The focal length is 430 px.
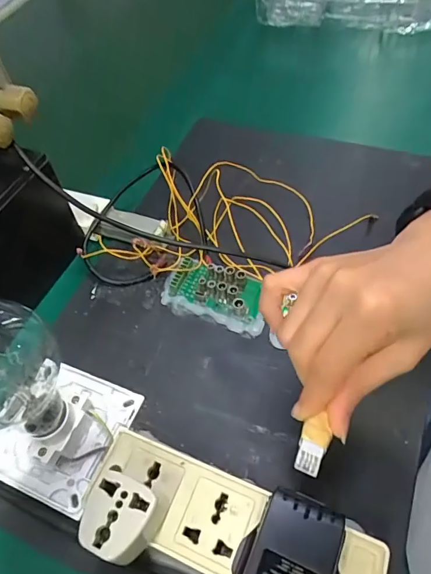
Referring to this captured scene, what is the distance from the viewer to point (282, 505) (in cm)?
20.0

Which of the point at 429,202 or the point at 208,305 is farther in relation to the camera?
the point at 208,305

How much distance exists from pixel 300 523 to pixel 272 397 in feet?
0.399

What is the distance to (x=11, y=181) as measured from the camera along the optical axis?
0.315 meters

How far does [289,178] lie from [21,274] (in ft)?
1.021

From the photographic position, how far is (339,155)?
0.465 meters

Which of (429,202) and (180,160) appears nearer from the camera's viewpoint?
(429,202)

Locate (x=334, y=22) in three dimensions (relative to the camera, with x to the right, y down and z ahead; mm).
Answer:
(160, -355, 578)

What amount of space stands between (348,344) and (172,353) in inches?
6.67

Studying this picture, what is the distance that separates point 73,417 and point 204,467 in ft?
0.320

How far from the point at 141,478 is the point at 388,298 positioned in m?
0.178

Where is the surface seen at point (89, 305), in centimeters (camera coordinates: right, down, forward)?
(-10.9, 1.6, 37.3)

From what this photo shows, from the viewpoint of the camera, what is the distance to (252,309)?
1.149 ft

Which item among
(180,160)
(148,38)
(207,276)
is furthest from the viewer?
(148,38)

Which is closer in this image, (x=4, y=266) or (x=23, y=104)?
(x=23, y=104)

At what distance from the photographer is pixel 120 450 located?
271 mm

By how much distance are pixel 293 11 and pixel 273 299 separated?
0.527m

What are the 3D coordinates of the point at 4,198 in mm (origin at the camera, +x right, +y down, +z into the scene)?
(-151, -64, 308)

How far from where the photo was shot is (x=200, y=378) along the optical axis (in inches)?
12.92

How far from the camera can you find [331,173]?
0.491 meters

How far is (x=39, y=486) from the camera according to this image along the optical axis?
11.25 inches

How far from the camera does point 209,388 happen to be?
1.059 feet

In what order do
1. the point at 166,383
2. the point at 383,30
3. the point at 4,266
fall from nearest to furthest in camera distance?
1. the point at 166,383
2. the point at 4,266
3. the point at 383,30
